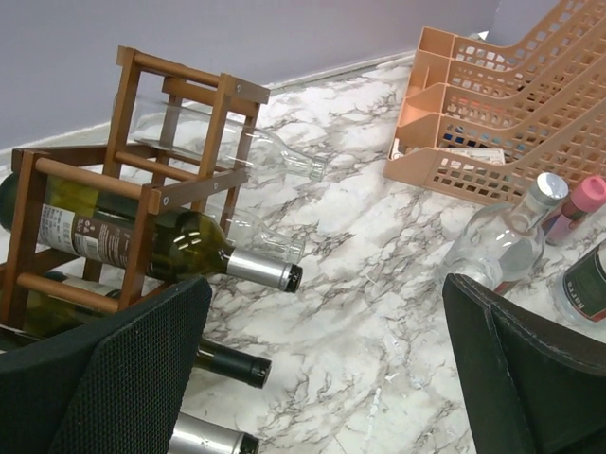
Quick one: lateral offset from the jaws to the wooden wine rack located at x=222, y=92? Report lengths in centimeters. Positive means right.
-11.4
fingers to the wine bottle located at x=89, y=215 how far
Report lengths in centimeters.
32.7
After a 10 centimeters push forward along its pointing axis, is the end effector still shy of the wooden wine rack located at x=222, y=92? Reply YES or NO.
YES
